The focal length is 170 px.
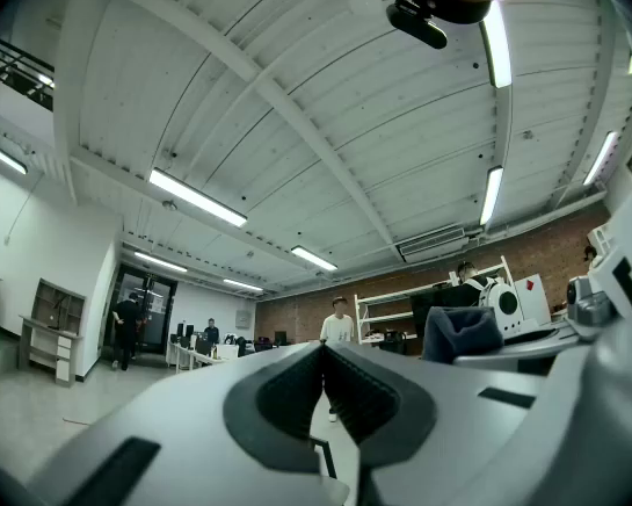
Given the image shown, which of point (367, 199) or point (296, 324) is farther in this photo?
point (296, 324)

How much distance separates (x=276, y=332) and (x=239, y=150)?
5.036m

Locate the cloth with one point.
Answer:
(460, 333)

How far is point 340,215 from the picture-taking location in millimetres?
2684

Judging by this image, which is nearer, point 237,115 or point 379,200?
point 237,115

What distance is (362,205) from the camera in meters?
2.184

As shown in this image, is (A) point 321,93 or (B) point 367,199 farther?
(B) point 367,199

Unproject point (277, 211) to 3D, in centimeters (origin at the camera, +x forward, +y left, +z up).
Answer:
(255.7, 57.6, 62.1)

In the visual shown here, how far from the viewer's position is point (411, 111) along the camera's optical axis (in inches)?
49.87

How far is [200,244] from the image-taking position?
10.865 feet

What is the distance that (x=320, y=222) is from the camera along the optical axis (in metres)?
2.835

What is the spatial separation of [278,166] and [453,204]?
2763 millimetres

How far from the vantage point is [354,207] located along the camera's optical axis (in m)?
2.517

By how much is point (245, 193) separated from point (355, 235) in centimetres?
201.9

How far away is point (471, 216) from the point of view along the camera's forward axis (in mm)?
2632

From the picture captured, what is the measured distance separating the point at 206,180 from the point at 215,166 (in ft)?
0.906

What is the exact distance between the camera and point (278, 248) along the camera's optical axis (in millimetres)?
3554

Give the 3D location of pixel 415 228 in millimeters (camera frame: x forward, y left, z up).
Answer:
(2997, -1875, 474)
